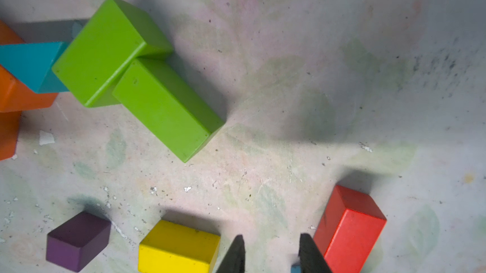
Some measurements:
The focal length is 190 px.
The left/right gap between the gripper fingers and the teal block at pixel (41,80) measures 144 mm left.
The left/right gap between the gripper fingers and the green brick at pixel (120,35) measures 85 mm left.
The left/right gap between the gripper fingers and the yellow block at pixel (178,251) measures 72 mm left.
Moving straight along its axis, the tool tip reaches the level of the green brick at pixel (120,35) after 57 mm.
The forward distance from the fingertips along the approach axis to the teal block at pixel (41,80) is 57 mm.
Along the camera's viewing axis, the yellow block at pixel (178,251) is 153 mm out.
